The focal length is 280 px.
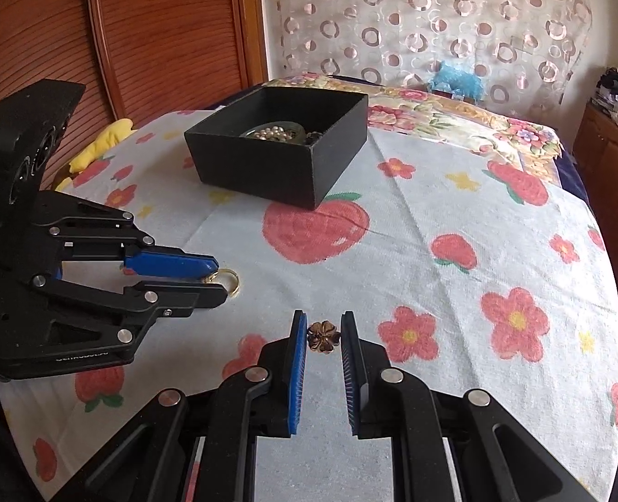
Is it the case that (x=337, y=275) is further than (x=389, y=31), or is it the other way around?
(x=389, y=31)

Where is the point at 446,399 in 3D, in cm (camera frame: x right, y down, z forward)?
(4.1, 4.5, 7.0)

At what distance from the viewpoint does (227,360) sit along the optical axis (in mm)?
144

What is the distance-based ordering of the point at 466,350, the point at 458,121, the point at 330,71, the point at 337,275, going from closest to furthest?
the point at 466,350
the point at 337,275
the point at 458,121
the point at 330,71

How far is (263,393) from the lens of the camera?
76mm

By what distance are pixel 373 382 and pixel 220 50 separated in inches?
54.91

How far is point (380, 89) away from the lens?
119.3cm

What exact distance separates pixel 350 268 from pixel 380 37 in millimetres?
2060

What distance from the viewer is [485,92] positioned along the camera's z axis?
1433 millimetres

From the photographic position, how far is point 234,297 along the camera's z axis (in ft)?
0.564

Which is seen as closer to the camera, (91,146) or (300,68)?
(91,146)

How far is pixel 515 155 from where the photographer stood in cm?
79.8

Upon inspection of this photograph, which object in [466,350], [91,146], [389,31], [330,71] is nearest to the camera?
[466,350]

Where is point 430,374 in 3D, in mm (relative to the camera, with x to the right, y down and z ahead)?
(63, 65, 129)

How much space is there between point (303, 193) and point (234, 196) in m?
0.068

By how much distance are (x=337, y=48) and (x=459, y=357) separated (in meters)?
2.234

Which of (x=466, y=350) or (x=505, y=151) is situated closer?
(x=466, y=350)

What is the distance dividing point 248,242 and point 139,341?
11.0 cm

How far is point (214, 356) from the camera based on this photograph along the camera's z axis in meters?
0.146

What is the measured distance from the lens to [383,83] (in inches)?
69.85

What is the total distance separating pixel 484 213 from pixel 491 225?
0.045 ft

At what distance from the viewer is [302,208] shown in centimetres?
22.1

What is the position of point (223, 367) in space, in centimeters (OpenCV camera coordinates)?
(-4.8, 6.4, 14.2)
